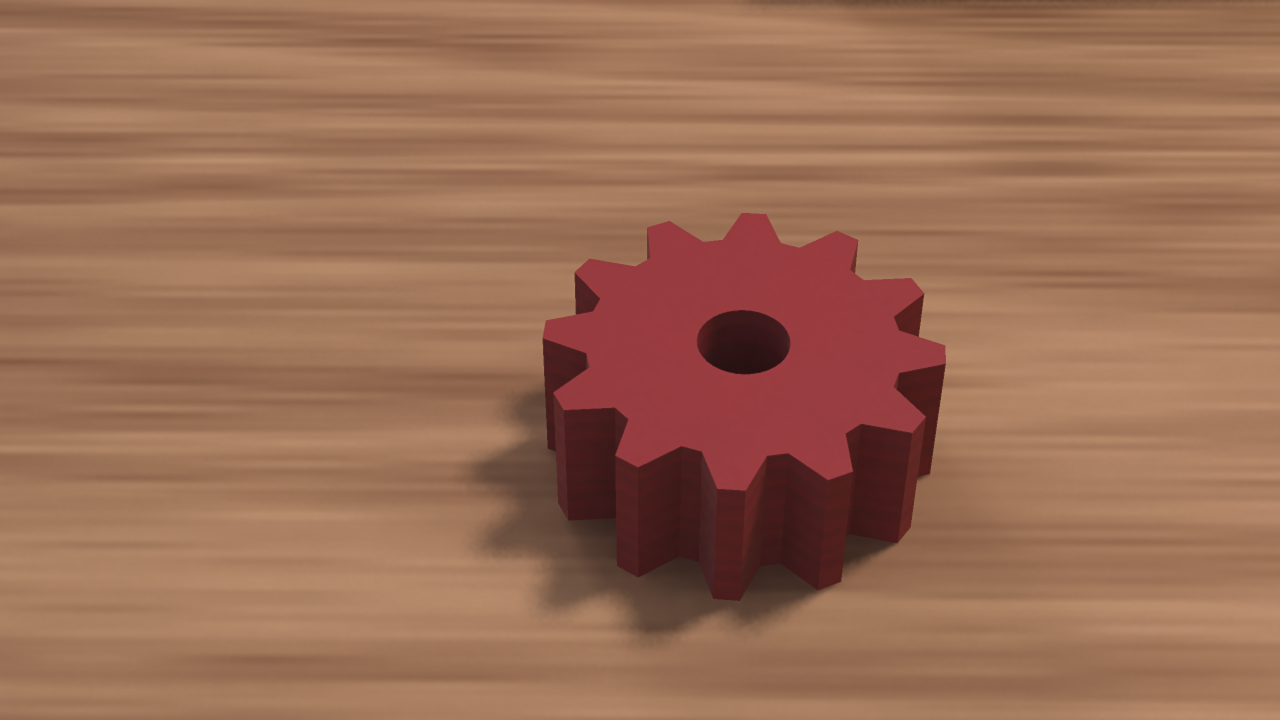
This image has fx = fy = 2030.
Q: how far is it the gear located at column 741, row 435 to the spot at column 1081, row 491
A rough figure will do.
A: roughly 5 cm
Q: Estimate depth: the gear located at column 741, row 435. A rough figure will do.
A: roughly 26 cm
Q: The spot at column 239, row 176 or the spot at column 611, row 286: which one is farther away from the camera?
A: the spot at column 239, row 176
Q: In terms of distance from the camera, does the spot at column 716, row 423 exceed the spot at column 758, row 167?
A: no
